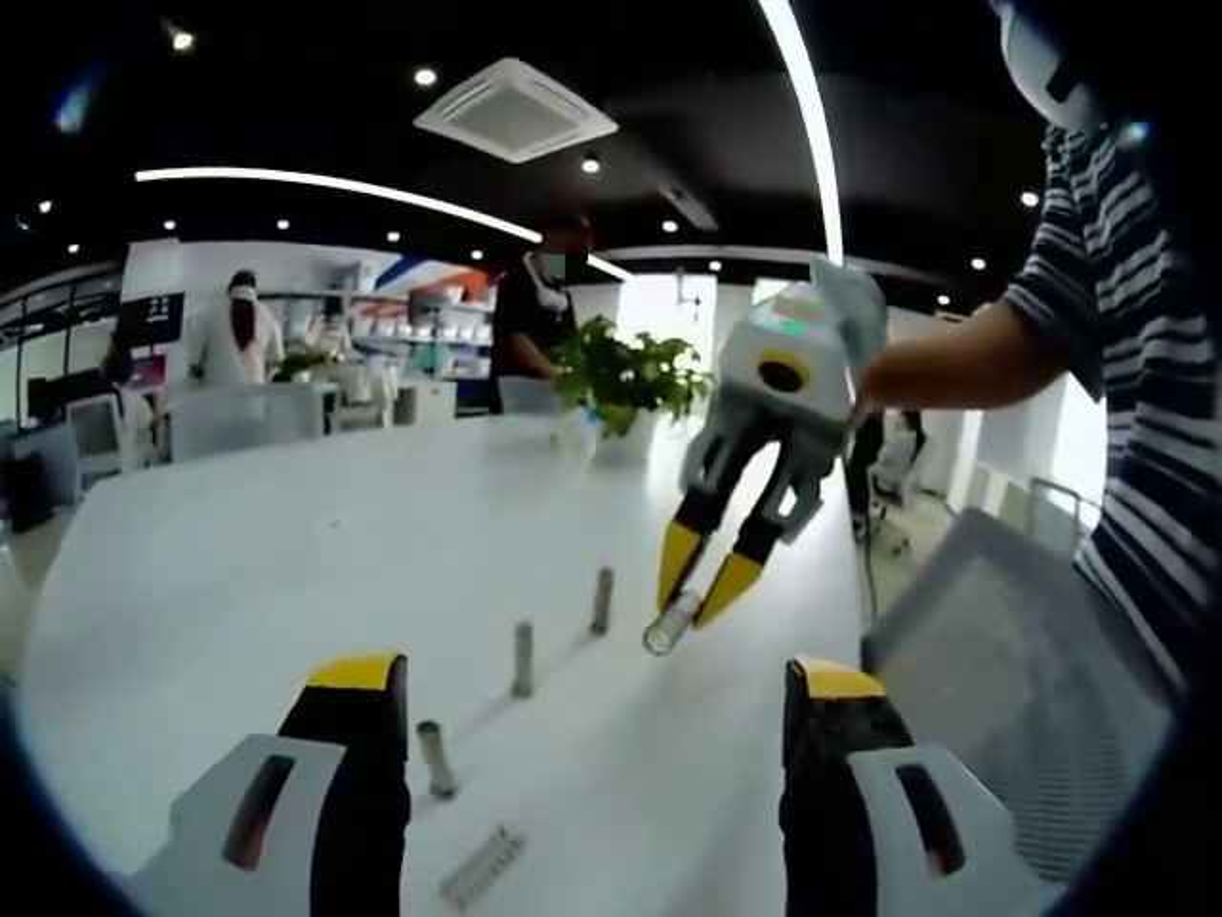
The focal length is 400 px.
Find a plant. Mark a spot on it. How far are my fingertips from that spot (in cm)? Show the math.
Where the fingertips would meet: at (616, 662), depth ≈ 11.6 cm
Plant: at (617, 377), depth ≈ 88.1 cm
Forward = object depth - fingertip depth = 88.1 - 11.6 = 76.5 cm
Right of the fingertips ≈ 2.3 cm
Down from the fingertips ≈ -27.2 cm
Straight-line distance = √(forward² + right² + down²) = √(76.5² + 2.3² + (-27.2)²) = 81.2 cm
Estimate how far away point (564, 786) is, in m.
0.173
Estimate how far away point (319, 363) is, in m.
2.490
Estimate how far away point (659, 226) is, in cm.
424.6
